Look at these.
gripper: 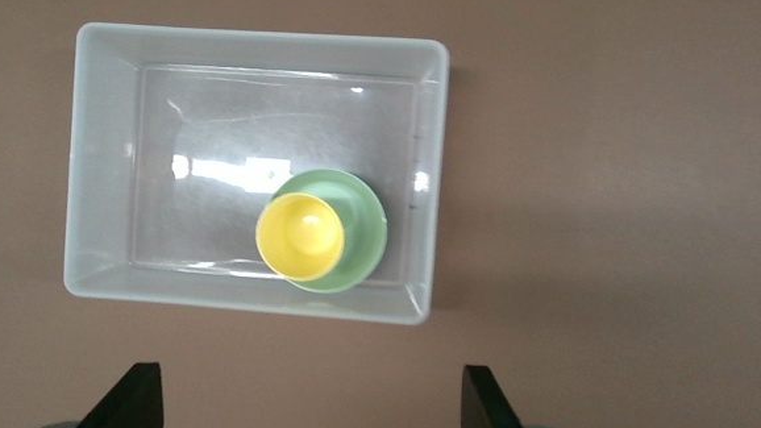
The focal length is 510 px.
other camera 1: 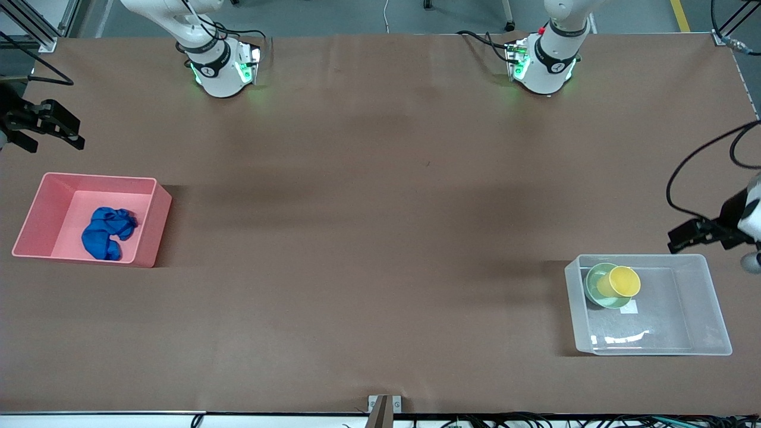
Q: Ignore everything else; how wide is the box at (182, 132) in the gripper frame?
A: 12.5 in
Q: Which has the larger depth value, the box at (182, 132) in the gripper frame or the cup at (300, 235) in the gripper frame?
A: the box
